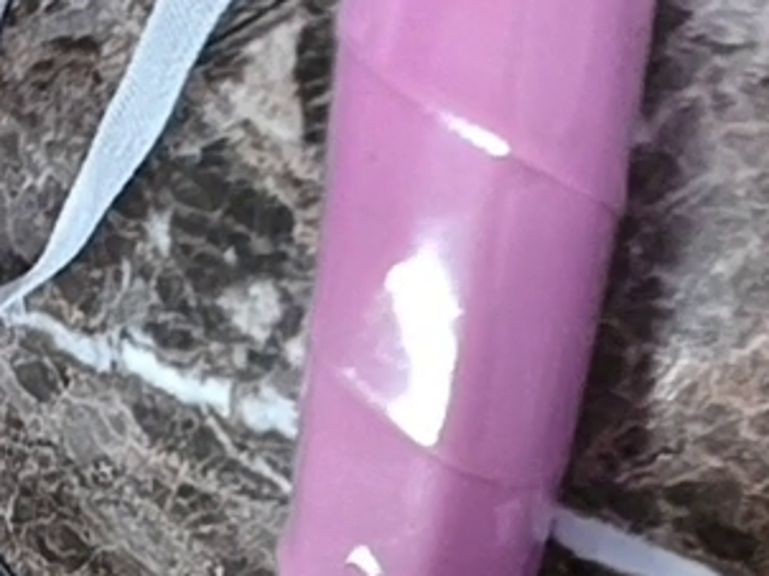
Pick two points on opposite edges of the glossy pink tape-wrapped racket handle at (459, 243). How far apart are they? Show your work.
Physical size ≈ 2.5 cm
Edge pixels: (325, 228), (606, 261)
Size in pixels = √((606 − 325)² + (261 − 228)²) = 283 px
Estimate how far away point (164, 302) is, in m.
0.124
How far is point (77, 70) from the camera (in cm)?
12.8
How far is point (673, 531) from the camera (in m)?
0.082
